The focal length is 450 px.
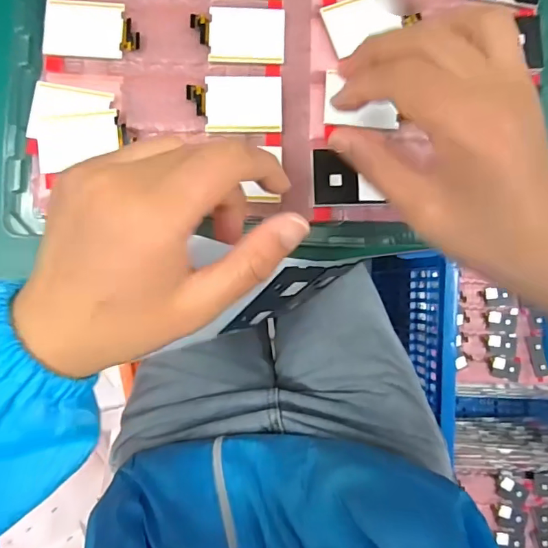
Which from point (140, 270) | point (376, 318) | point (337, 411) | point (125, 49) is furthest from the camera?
point (376, 318)

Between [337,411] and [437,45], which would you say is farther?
[337,411]

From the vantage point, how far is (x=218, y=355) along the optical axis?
49.7 cm

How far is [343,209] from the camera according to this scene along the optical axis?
28.0 cm

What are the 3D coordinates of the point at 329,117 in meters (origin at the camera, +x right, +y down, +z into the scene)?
(0.035, -0.099, 0.283)

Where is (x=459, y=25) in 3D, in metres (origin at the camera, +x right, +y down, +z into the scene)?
(0.080, -0.109, 0.194)

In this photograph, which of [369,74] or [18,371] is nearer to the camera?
[18,371]

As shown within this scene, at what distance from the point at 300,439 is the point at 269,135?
0.267 meters

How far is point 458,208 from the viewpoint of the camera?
19.8cm

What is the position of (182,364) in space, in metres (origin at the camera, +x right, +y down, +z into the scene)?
(-0.100, 0.097, 0.489)

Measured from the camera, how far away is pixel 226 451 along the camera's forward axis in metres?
0.396

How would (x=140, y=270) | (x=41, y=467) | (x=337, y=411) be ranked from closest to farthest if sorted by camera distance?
(x=140, y=270) < (x=41, y=467) < (x=337, y=411)

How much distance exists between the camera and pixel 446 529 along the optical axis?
37.1 centimetres

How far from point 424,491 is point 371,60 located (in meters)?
0.341

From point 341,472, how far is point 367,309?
182mm

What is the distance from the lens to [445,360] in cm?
65.4

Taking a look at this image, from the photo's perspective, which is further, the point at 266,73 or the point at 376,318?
the point at 376,318

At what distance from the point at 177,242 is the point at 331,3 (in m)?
0.210

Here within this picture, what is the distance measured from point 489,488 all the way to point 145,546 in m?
0.600

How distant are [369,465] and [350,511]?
45mm

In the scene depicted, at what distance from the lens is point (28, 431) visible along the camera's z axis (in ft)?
0.606

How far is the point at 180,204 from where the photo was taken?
166 millimetres

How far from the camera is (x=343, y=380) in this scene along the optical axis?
478 mm
